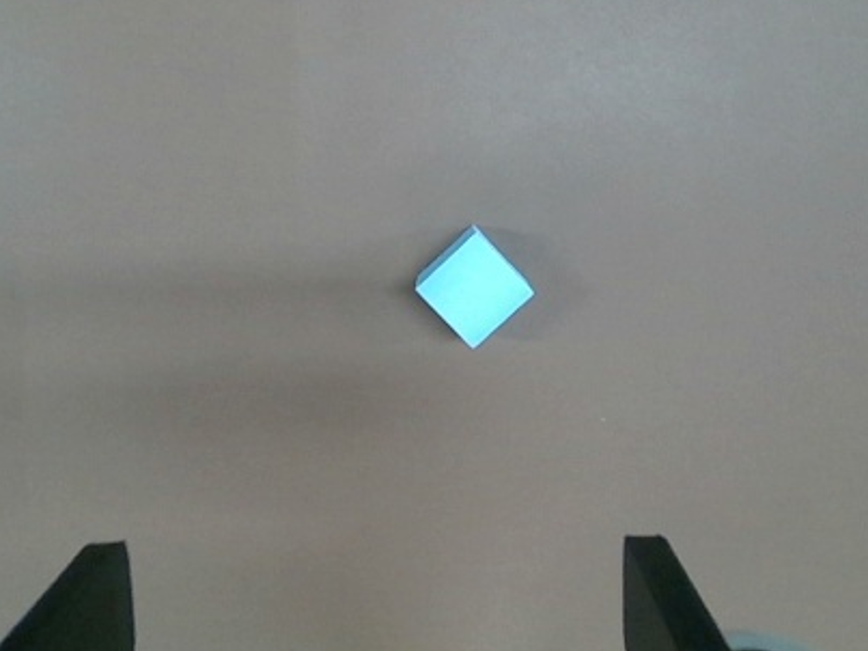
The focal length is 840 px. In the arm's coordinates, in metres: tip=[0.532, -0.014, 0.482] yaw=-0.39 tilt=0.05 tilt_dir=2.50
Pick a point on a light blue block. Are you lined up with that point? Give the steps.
Light blue block: pixel (474, 287)
Going straight down, the gripper lands at: (441, 270)
Gap right in the image ≈ 0.024 m
Gap up in the image ≈ -0.013 m
Image right, in the arm's axes = (cos(yaw), sin(yaw)) = (cos(-0.39), sin(-0.39)) = (0.925, -0.380)
Image up, in the arm's axes = (-sin(yaw), cos(yaw)) = (0.380, 0.925)
Move = gap right * image right + gap up * image up = 0.024 * (0.925, -0.380) + (-0.013) * (0.380, 0.925) = (0.017, -0.021) m
Goal = tip + move = (0.532, -0.014) + (0.017, -0.021) = (0.549, -0.035) m
Distance to move = sqrt(0.017^2 + (-0.021)^2) = 0.027 m
Lined up (within 0.02 m)? 0.027 >= 0.02, so no
